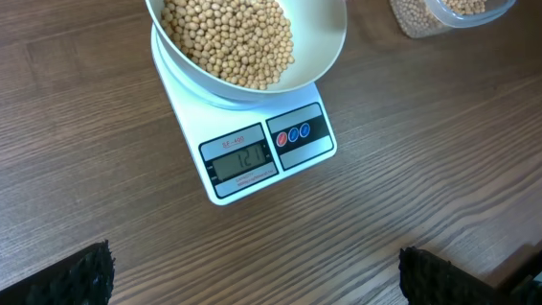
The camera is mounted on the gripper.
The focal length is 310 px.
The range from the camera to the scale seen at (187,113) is 28.6 cm.
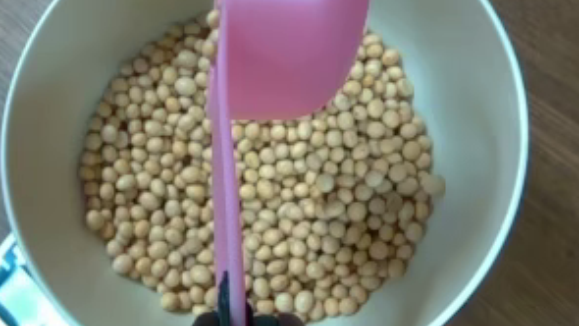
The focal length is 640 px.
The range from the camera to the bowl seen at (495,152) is 20.7 cm.
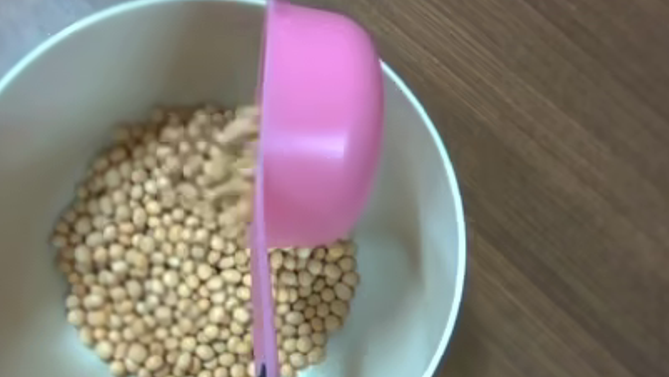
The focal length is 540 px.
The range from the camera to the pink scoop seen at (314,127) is 12.2 cm.
